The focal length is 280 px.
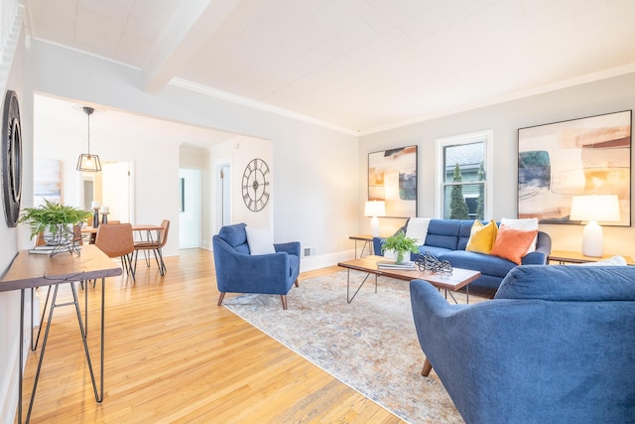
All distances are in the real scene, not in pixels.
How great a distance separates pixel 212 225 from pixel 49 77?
433cm

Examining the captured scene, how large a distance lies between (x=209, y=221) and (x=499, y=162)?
6.02 m

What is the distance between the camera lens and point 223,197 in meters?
6.30

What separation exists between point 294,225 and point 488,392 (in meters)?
3.66

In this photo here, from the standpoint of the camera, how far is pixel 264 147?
4.58 metres

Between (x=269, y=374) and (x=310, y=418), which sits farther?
(x=269, y=374)

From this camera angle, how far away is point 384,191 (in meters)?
5.12

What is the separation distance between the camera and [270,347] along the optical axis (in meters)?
2.14

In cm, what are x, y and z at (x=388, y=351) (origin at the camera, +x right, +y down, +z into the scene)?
(54, 105, 209)

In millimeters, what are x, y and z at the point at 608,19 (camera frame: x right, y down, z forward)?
(2340, -1547, 2217)

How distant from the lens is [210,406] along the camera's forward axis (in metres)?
1.52

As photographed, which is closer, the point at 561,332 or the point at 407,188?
the point at 561,332

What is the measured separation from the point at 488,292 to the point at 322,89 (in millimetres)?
3310

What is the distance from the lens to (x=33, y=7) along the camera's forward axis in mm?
2027

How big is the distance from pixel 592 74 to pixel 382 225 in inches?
133

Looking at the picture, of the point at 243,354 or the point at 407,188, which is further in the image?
the point at 407,188

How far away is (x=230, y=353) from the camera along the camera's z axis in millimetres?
2059

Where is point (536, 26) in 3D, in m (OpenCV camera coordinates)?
(1.82, -1.54, 2.29)

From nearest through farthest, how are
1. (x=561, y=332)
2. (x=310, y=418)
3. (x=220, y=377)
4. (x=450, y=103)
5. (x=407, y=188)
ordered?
(x=561, y=332), (x=310, y=418), (x=220, y=377), (x=450, y=103), (x=407, y=188)

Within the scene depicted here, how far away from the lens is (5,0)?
109 cm

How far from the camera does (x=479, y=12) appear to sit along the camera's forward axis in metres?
2.13

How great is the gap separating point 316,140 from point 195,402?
160 inches

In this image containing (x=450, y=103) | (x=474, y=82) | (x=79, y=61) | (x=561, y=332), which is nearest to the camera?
(x=561, y=332)
